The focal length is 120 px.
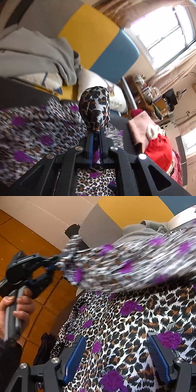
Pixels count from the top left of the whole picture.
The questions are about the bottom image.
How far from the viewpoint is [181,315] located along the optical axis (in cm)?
10.0

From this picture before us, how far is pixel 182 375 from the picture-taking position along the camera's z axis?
44mm

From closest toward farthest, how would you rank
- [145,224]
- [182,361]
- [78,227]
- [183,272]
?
[182,361]
[183,272]
[145,224]
[78,227]

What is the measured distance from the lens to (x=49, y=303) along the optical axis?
119.6cm

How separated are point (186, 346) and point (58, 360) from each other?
0.359ft

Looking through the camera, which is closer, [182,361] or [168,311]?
[182,361]

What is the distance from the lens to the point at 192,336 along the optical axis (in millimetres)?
76

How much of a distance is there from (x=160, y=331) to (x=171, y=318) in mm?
20

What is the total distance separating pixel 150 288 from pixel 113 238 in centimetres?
79.2

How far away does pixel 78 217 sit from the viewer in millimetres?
1046

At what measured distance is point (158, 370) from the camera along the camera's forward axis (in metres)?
0.068

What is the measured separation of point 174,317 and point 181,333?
2.2 cm

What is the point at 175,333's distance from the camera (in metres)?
0.094

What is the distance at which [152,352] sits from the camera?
0.287 feet

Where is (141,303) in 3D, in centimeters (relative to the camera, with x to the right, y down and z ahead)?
(6.5, 1.3, 16.8)

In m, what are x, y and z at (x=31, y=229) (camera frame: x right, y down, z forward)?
(-0.983, -0.933, 1.299)

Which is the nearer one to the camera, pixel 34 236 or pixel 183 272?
pixel 183 272
